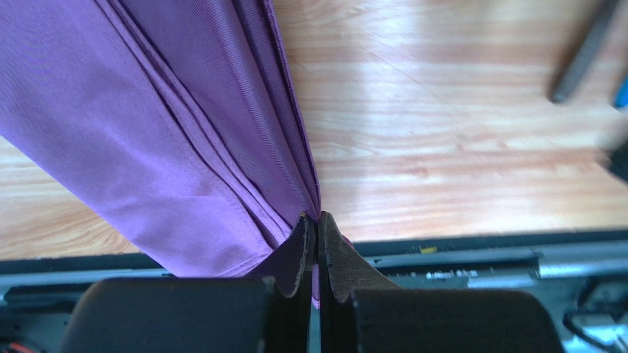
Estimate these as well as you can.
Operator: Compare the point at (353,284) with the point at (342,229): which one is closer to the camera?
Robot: point at (353,284)
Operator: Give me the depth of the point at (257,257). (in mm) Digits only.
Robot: 211
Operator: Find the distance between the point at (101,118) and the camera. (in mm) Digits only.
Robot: 159
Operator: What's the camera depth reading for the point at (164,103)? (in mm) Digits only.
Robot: 158
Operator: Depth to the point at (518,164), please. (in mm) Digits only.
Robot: 192
